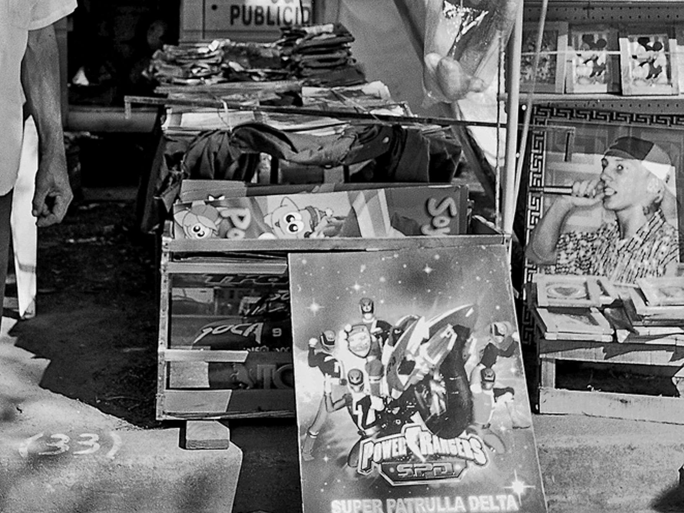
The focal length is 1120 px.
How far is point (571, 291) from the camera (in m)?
4.039
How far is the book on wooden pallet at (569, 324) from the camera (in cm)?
384.2
